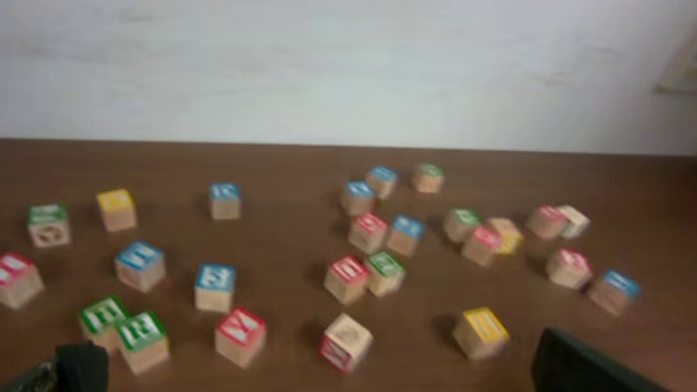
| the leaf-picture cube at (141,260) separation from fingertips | 32.2 centimeters |
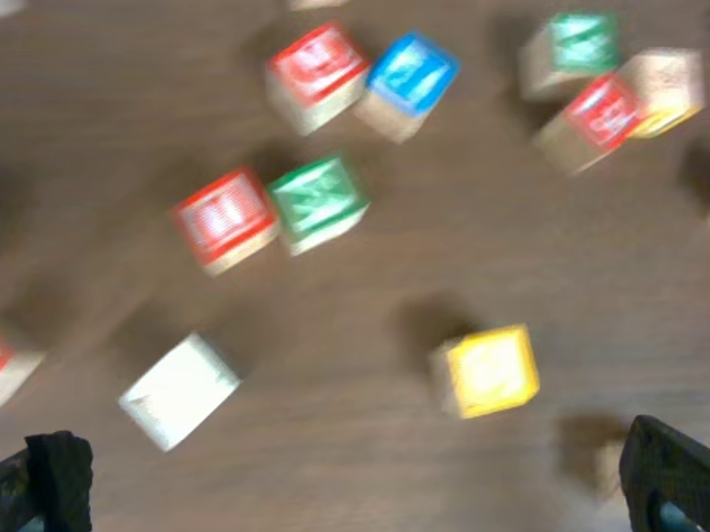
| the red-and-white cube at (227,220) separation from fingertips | 15.1 centimeters |
